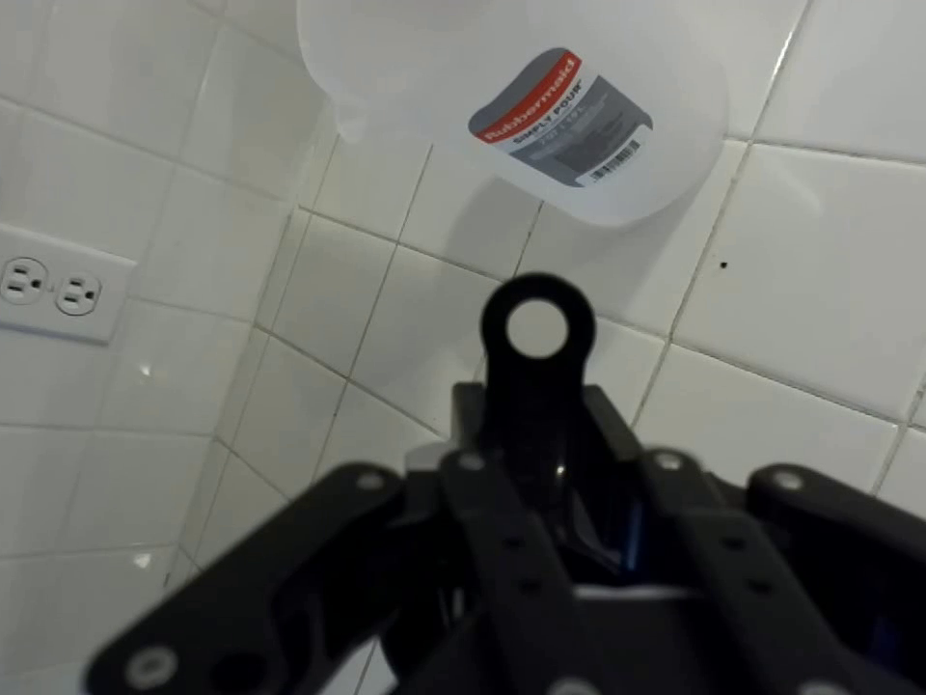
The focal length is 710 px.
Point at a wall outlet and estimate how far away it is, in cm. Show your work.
Location: (40, 283)
Opposite edges: (30, 329), (55, 239)
Size in pixels = sqrt((55 - 30)**2 + (329 - 239)**2) = 93 px
Physical size ~ 6.8 cm
Depth = focal length * physical size / size in pixels = 710 * 6.8 / 93 = 51.9 cm
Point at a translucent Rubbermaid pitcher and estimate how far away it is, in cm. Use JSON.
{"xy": [567, 88], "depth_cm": 28.2}
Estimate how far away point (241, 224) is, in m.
0.606
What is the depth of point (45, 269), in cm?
50.4
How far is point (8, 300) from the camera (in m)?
0.493
